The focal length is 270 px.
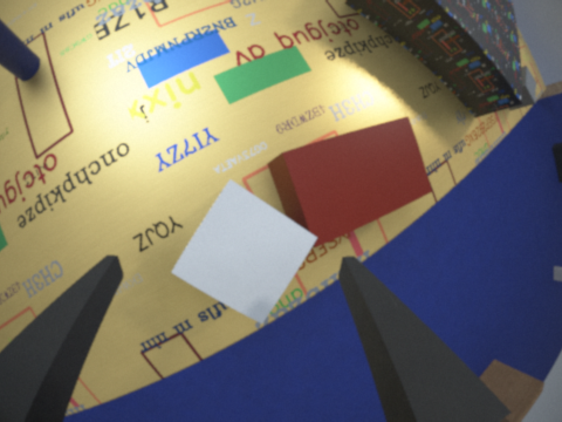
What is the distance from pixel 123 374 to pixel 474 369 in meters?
2.255

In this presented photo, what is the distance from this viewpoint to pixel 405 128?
0.599 feet

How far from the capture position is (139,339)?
17.3 cm

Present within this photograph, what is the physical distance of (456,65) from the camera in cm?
21.5

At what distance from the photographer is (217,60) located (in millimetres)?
187

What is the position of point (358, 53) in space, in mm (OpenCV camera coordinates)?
(76, -147, 220)

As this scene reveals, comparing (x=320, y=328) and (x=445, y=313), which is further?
(x=445, y=313)

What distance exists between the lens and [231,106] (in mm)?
191

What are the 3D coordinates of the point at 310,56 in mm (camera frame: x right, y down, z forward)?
(27, -132, 207)

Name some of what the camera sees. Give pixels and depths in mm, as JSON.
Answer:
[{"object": "cube", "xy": [244, 252], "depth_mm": 138}, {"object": "block", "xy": [350, 178], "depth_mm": 170}, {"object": "cylinder", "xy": [7, 49], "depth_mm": 98}]

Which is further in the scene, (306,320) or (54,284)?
(306,320)

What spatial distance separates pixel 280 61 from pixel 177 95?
0.087 meters

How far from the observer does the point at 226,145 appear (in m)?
0.190

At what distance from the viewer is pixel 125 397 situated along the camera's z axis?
0.841m

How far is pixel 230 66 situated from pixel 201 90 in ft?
0.101

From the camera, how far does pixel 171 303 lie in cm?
18.1

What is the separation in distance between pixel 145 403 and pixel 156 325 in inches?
44.18

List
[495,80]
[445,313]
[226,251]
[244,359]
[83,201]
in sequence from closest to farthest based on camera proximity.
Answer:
[226,251] → [83,201] → [495,80] → [244,359] → [445,313]
